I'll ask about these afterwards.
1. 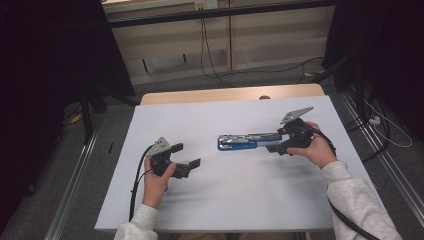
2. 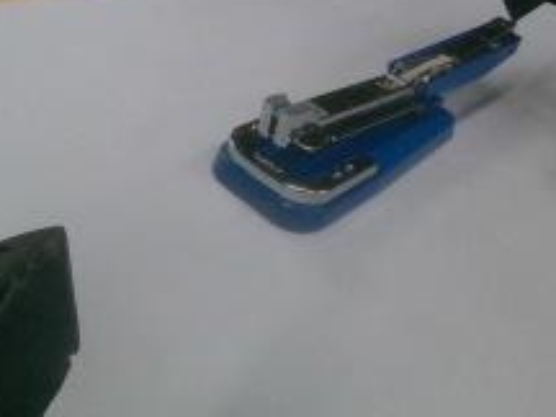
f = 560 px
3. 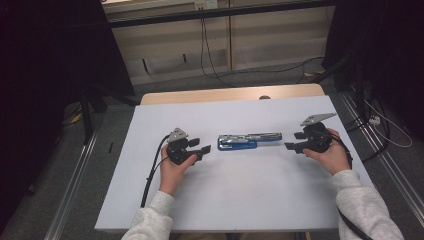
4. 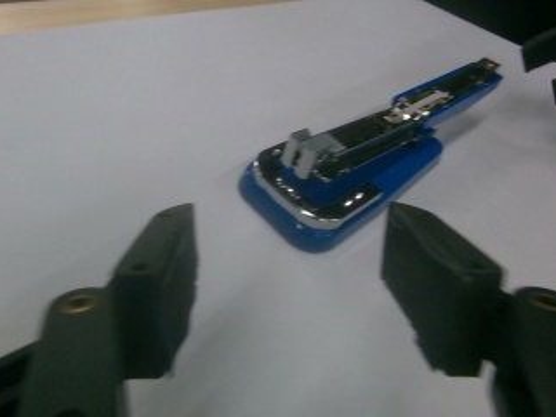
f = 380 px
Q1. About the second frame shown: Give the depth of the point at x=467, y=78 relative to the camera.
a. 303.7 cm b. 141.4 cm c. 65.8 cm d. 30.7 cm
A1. d

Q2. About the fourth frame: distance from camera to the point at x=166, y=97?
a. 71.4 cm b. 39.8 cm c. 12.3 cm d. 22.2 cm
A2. d

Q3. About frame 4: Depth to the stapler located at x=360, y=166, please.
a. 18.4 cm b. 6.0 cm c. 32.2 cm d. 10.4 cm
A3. a

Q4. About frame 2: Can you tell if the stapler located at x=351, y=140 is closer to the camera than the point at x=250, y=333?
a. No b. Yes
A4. a

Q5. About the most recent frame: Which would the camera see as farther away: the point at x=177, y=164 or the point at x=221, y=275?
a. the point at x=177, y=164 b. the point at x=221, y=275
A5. a

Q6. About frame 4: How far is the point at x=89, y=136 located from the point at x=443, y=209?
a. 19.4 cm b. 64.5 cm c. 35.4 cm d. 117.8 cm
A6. a

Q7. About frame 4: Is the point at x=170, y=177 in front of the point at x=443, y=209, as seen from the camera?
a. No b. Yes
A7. b

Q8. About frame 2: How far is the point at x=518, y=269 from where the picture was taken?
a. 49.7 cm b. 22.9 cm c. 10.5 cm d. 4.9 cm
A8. b

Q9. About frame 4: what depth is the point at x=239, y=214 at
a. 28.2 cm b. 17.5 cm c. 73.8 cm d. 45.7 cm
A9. b

